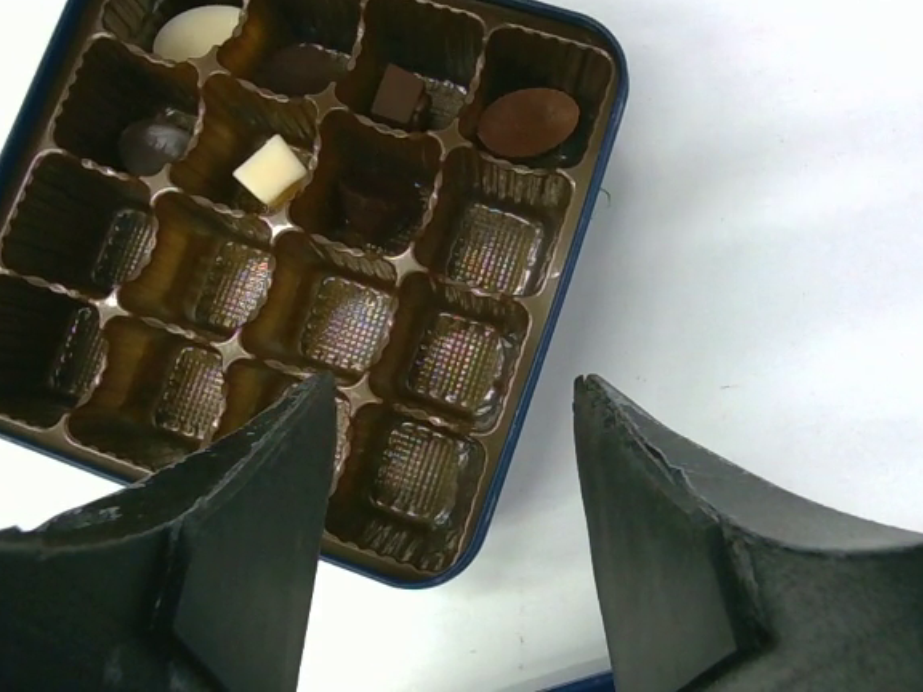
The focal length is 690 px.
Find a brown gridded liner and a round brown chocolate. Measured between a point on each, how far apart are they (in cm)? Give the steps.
Brown gridded liner: pixel (164, 298), depth ≈ 24.4 cm
Round brown chocolate: pixel (526, 124), depth ≈ 24.9 cm
Offset across the image ≈ 14.3 cm
Depth offset = 24.9 - 24.4 = 0.5 cm
Total distance = sqrt(offset across the image^2 + depth offset^2) = sqrt(14.3^2 + 0.5^2) = 14.3 cm
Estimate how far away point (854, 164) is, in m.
0.263
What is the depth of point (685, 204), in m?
0.264
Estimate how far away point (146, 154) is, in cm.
25.6
